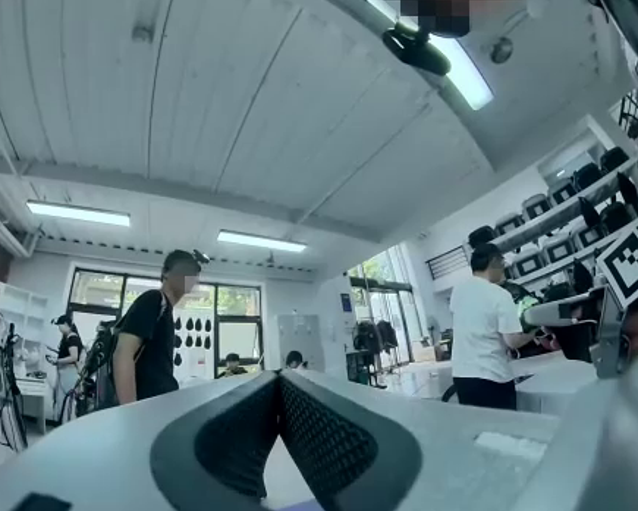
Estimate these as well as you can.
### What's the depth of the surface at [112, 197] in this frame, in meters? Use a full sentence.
Looking through the camera, the surface at [112, 197] is about 2.029 meters away.

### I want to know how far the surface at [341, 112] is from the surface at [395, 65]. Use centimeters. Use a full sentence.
distance from the surface at [341, 112] to the surface at [395, 65] is roughly 60.0 centimeters

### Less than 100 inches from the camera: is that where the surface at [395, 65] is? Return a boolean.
true

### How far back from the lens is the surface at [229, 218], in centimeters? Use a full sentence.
The surface at [229, 218] is at a depth of 299.1 centimeters.

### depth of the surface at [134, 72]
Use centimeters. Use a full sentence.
The z-distance from the camera to the surface at [134, 72] is 101.2 centimeters.

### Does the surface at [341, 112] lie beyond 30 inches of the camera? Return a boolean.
true

